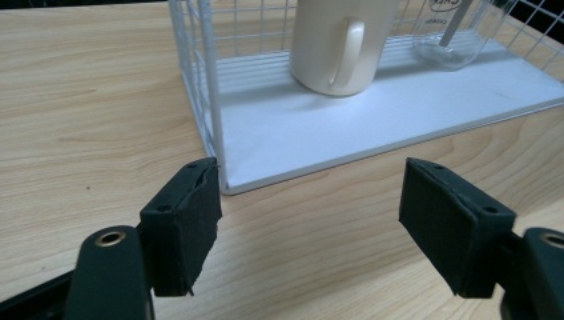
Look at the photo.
Operator: Out of the point at (119, 244) and the point at (104, 98), which is closer in? Answer in JSON.
Robot: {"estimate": "point at (119, 244)"}
Operator: Work out how far the point at (339, 203) is from the point at (282, 248). Measure in cm. Answer in JSON.
Robot: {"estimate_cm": 5.6}
Operator: The point at (282, 248) closer than the point at (25, 107)? Answer in JSON.
Robot: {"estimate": true}
Operator: Give me the depth of the point at (339, 203). Measure in cm. Answer in JSON.
Robot: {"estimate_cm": 21.5}
Operator: Camera distance of the point at (209, 275) (cm)? Answer in JSON.
Robot: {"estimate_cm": 17.3}
